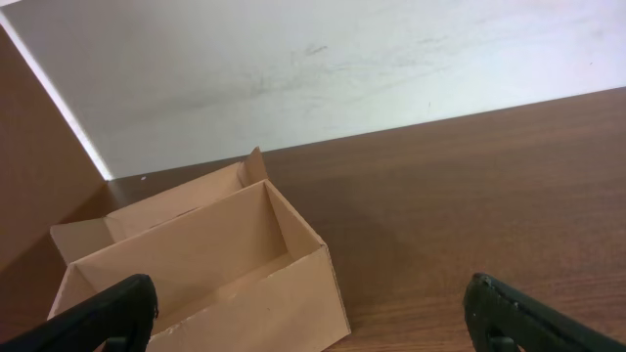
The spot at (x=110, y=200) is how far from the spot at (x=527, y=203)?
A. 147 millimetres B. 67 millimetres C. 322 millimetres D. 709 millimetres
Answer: D
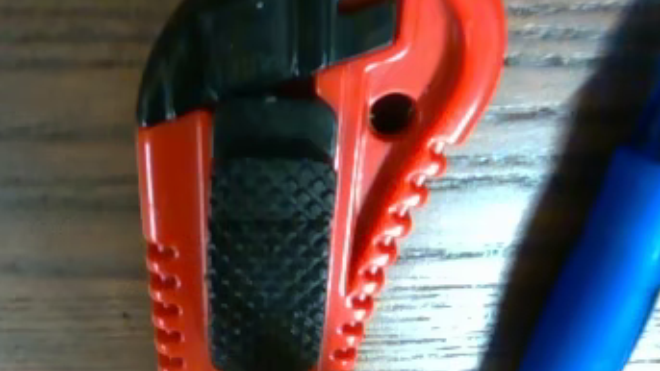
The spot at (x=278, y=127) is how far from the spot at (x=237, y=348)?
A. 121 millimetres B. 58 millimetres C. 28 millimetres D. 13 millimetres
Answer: C
